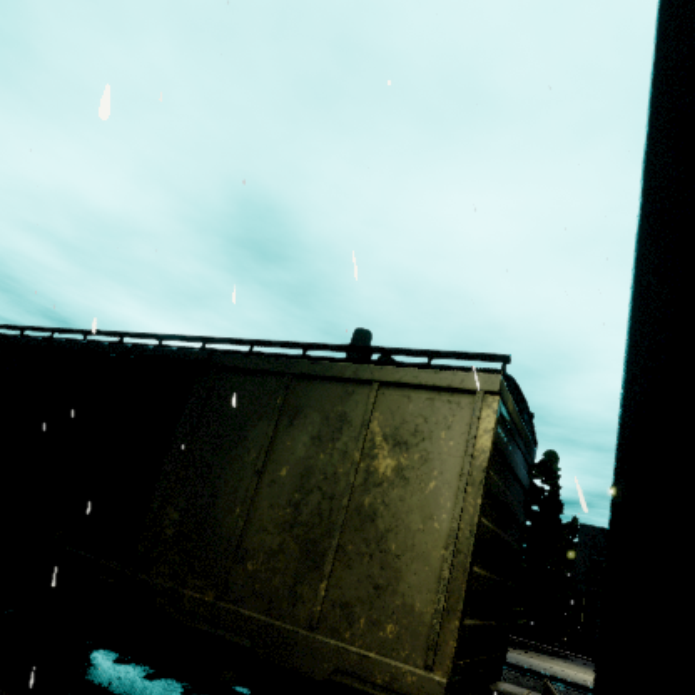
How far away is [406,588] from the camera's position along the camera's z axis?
544 centimetres

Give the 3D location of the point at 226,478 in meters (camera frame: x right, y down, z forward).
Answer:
(-1.58, 1.75, 7.07)

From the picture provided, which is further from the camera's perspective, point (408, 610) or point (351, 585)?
point (351, 585)

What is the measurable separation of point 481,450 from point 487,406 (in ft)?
1.67

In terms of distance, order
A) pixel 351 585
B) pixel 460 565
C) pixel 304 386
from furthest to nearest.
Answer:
pixel 304 386 → pixel 351 585 → pixel 460 565

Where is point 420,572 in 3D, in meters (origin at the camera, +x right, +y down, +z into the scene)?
(0.77, 2.38, 5.46)

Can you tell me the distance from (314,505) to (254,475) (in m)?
0.97

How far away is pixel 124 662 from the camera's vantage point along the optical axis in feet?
29.5

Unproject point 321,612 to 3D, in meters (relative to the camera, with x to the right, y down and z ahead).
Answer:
(-0.28, 2.91, 5.73)

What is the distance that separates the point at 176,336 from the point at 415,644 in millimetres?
6272

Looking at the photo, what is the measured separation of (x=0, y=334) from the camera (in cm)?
1082

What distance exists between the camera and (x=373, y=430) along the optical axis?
254 inches

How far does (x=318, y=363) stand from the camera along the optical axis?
7.18 m

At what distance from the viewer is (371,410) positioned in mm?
6533

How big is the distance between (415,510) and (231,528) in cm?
243

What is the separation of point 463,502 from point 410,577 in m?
0.96

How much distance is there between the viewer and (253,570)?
20.7 feet

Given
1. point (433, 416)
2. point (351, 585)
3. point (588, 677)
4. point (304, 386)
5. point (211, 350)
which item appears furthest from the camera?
point (588, 677)

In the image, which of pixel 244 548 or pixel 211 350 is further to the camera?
pixel 211 350

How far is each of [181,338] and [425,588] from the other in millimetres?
5871

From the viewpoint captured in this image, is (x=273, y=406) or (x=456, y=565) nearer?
(x=456, y=565)

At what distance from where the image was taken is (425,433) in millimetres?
6135

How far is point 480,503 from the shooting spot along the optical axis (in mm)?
5488
